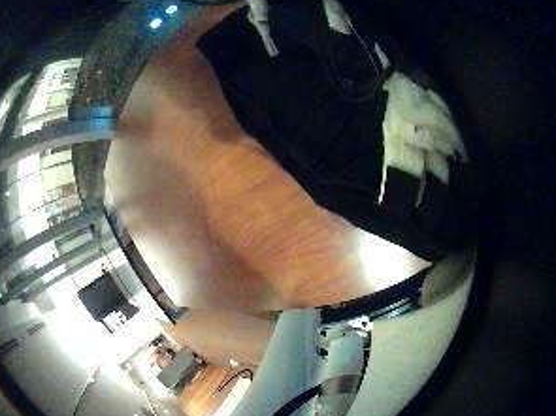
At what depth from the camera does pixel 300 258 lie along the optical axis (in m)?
0.198

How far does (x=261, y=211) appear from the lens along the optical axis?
191 mm

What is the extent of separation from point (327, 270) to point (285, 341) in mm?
982

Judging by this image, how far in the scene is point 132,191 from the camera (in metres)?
0.241

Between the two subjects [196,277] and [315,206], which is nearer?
[315,206]

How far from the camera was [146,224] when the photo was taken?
0.261m

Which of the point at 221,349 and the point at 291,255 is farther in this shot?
the point at 221,349

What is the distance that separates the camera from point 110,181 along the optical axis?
26.3cm

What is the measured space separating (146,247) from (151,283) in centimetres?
291.7

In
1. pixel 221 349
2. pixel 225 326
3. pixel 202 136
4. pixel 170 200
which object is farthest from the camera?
pixel 221 349

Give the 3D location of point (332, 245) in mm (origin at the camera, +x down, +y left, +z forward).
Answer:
(46, -73, 185)

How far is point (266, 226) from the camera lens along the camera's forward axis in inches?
7.70

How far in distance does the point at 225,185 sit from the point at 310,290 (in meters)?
0.208

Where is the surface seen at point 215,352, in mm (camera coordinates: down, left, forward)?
(3565, 1169, 2117)

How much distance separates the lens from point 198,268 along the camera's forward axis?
25.1cm

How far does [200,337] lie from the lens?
6.535 ft

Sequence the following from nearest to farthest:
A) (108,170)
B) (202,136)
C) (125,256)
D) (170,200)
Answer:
(202,136) < (170,200) < (108,170) < (125,256)

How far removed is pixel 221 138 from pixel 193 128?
0.056 metres

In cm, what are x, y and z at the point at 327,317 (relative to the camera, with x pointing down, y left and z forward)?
(26.0, -14.5, 30.0)

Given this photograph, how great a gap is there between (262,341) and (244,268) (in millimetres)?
2117

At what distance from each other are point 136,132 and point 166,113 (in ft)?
0.394

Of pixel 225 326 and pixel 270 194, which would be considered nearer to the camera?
pixel 270 194

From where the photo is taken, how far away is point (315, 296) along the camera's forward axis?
0.685 feet
